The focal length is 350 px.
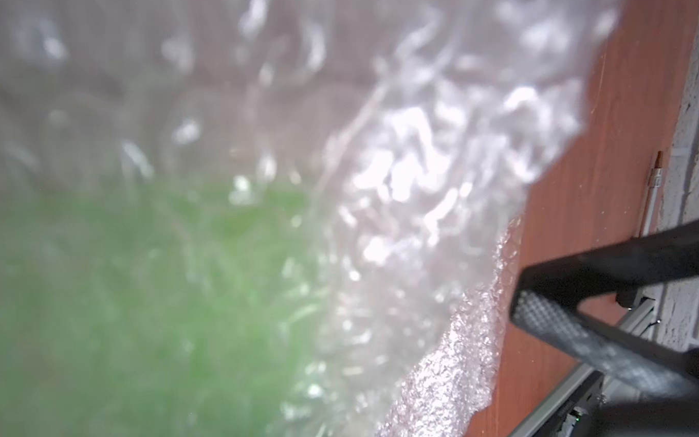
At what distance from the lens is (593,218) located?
0.35m

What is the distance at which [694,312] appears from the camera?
1.781 ft

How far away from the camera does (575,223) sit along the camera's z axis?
0.32 meters

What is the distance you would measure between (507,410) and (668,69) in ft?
1.26

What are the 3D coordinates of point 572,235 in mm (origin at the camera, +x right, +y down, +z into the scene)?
(206, 16, 321)

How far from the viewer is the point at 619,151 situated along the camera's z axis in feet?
1.17

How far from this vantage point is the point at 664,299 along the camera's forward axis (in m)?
0.57

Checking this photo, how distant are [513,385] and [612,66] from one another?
274mm

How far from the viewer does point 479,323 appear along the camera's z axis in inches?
9.69

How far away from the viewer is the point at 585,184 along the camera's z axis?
32.0 centimetres

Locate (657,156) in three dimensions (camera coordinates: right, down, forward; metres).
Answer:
(0.370, -0.067, 0.427)

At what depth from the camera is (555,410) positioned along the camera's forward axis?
0.37 metres

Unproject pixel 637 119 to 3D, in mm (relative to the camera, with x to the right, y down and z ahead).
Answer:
(296, -93, 370)

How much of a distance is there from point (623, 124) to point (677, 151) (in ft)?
0.92

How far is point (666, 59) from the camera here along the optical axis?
388 mm
